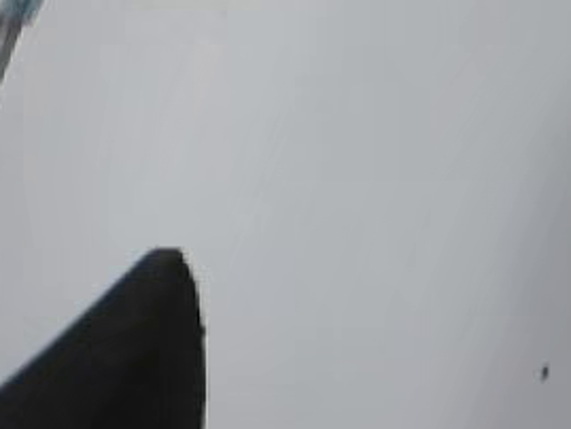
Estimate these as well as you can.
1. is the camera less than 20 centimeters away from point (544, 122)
No.
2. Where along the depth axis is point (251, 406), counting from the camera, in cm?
31.9
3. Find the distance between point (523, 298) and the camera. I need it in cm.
30.3
